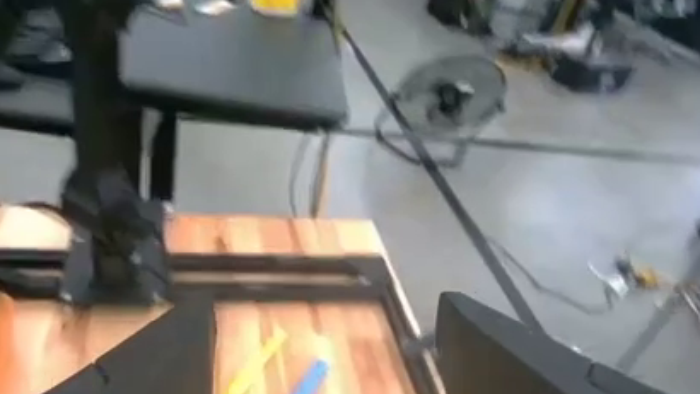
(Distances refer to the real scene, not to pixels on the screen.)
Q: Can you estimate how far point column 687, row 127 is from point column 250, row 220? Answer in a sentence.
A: The direct distance between point column 250, row 220 and point column 687, row 127 works out to 442.1 cm.
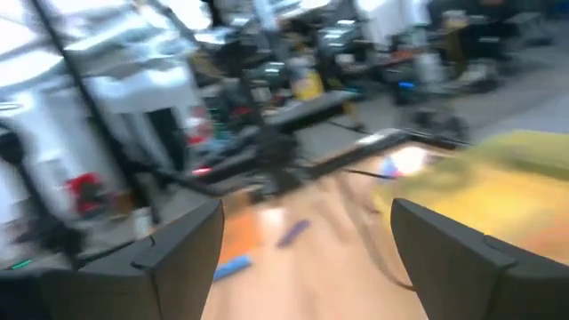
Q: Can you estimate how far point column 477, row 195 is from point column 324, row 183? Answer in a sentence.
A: The direct distance between point column 324, row 183 and point column 477, row 195 works out to 35.0 cm.
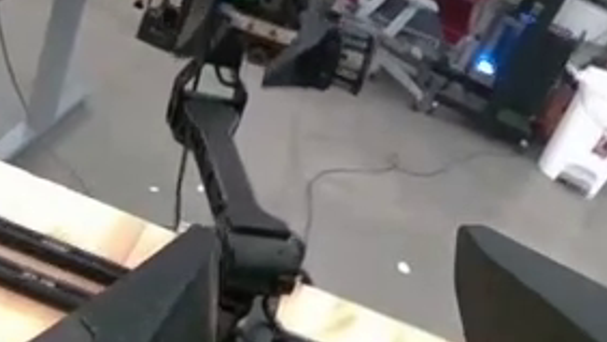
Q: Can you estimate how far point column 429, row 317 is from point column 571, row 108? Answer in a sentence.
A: The direct distance between point column 571, row 108 and point column 429, row 317 works out to 180.6 cm.
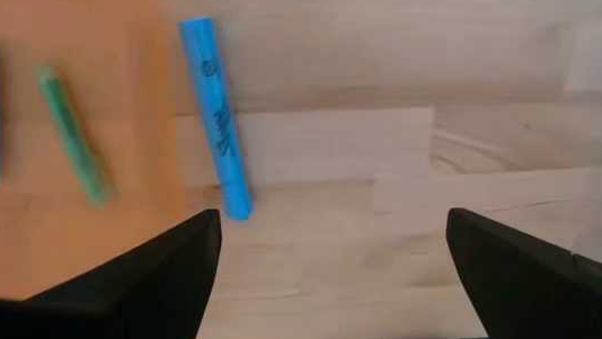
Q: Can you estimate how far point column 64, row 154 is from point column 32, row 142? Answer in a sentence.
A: The direct distance between point column 32, row 142 and point column 64, row 154 works out to 2.0 cm.
